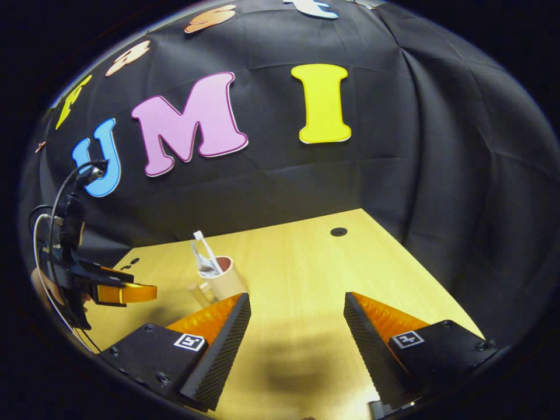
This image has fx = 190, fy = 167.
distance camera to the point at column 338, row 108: 48 cm
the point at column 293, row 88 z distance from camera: 45 cm
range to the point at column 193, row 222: 66 cm
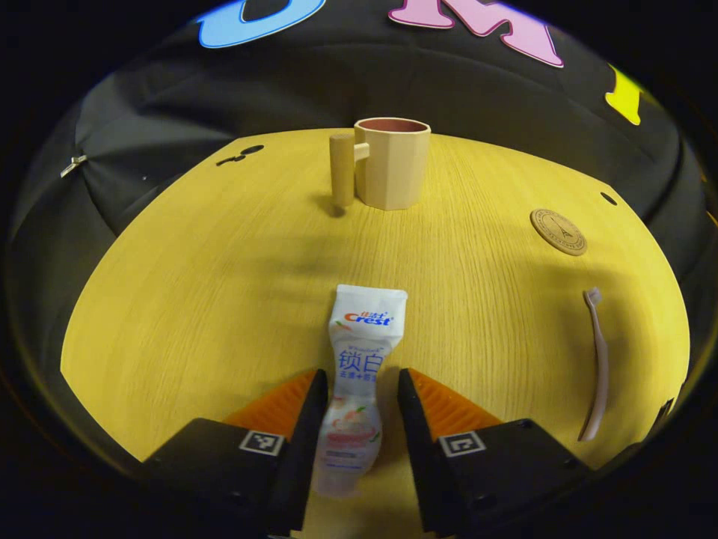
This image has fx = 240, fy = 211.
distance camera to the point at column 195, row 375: 14 cm
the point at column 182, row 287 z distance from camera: 19 cm
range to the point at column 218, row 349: 15 cm
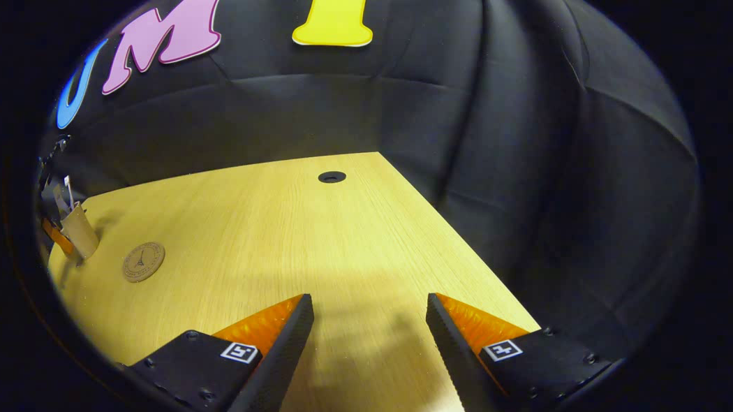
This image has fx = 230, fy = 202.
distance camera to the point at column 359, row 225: 30 cm
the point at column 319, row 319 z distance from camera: 17 cm
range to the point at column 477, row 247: 51 cm
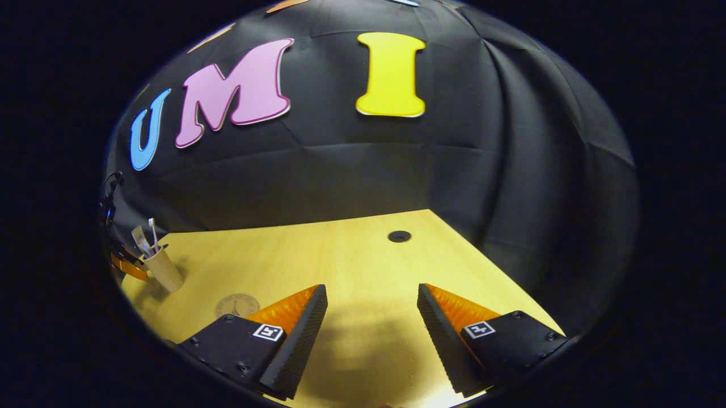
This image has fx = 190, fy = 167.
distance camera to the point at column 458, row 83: 33 cm
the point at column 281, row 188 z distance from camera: 43 cm
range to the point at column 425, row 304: 11 cm
